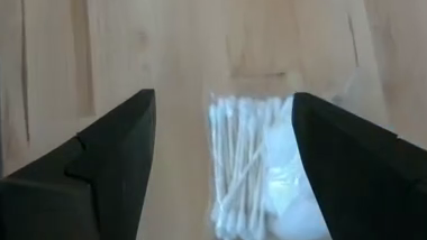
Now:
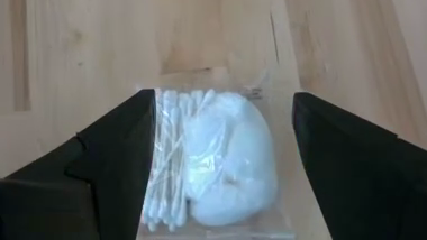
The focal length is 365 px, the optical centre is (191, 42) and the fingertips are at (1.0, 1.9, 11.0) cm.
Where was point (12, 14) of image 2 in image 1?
[74, 14]
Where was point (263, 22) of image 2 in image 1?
[341, 24]
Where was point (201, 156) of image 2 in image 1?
[283, 169]
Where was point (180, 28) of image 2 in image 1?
[250, 30]
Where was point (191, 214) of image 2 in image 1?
[270, 230]
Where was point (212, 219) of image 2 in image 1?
[294, 235]
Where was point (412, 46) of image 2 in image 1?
out of view
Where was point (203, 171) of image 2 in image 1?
[286, 185]
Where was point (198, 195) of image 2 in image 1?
[280, 211]
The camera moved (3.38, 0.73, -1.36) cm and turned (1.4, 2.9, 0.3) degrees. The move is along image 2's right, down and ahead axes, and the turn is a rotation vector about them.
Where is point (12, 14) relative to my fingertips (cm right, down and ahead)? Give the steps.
In image 1: (74, 14)
Lens distortion: small
Corrected for the turn = (74, 14) rotated by (-1.4, -2.9, -0.3) degrees = (53, 23)
Disparity in x = 53 - 12 = 41 px
Pixels from centre = 53 - 191 = -138 px
Depth = (focal length * move right - pixels from centre * move ahead) / disparity = (365 * 3.38 - (-138) * (-1.36)) / 41 = (1233.7 - 187.68) / 41 = 1046.02 / 41 = 25.5 cm
Right of the camera = (x - centre x) * depth / focal length = (12 - 191) * 25.5 / 365 = -12.5 cm
Down from the camera = (y - centre y) * depth / focal length = (14 - 42) * 25.5 / 365 = -2.0 cm
From the fingertips = (right, down, depth) - fingertips = (-12.5, -2.0, 25.5) - (1.0, 1.9, 11.0) = (-13.5, -3.9, 14.5) cm
Between the fingers? no
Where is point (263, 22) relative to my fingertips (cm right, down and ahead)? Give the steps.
In image 1: (341, 24)
Lens distortion: small
Corrected for the turn = (341, 24) rotated by (-1.4, -2.9, -0.3) degrees = (320, 32)
Disparity in x = 320 - 263 = 57 px
Pixels from centre = 320 - 191 = 129 px
Depth = (focal length * move right - pixels from centre * move ahead) / disparity = (365 * 3.38 - 129 * (-1.36)) / 57 = (1233.7 - (-175.44)) / 57 = 1409.14 / 57 = 24.7 cm
Right of the camera = (x - centre x) * depth / focal length = (263 - 191) * 24.7 / 365 = 4.9 cm
Down from the camera = (y - centre y) * depth / focal length = (22 - 42) * 24.7 / 365 = -1.4 cm
From the fingertips = (right, down, depth) - fingertips = (4.9, -1.4, 24.7) - (1.0, 1.9, 11.0) = (3.9, -3.3, 13.7) cm
Between the fingers? no
